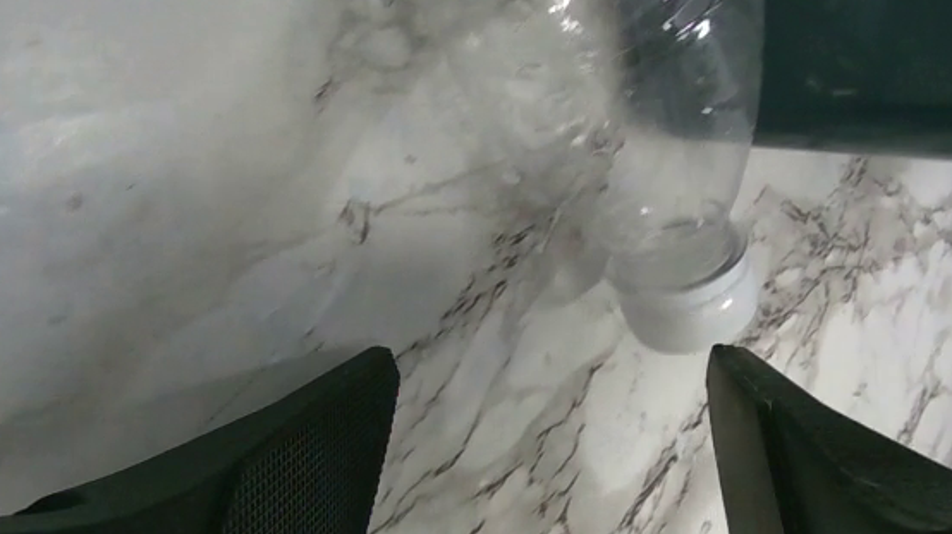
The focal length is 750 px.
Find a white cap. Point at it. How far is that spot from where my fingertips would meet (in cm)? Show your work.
Where the fingertips would meet: at (549, 361), depth ≈ 14.9 cm
White cap: at (683, 320), depth ≈ 16.7 cm
Ahead = object depth - fingertip depth = 16.7 - 14.9 = 1.8 cm
Right of the fingertips ≈ 2.9 cm
Down from the fingertips ≈ -0.7 cm
Total distance = √(ahead² + right² + down²) = √(1.8² + 2.9² + (-0.7)²) = 3.5 cm
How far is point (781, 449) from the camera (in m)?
0.097
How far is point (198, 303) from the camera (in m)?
0.127
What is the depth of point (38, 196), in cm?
10.9
